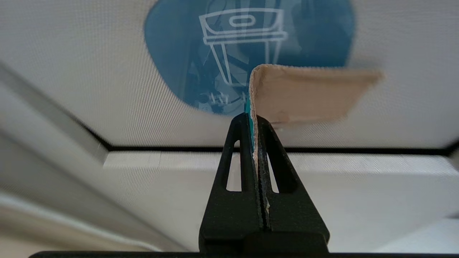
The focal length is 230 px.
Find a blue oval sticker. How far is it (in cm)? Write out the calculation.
Location: (179, 53)
Edge pixels: (152, 57), (347, 57)
Size in pixels = 347 - 152 = 195 px
Real size ~ 9.5 cm
Distance = focal length * real size / size in pixels = 230 * 9.5 / 195 = 11.2 cm
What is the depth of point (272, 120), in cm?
15.0
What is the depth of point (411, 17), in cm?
9.4
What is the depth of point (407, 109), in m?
0.144
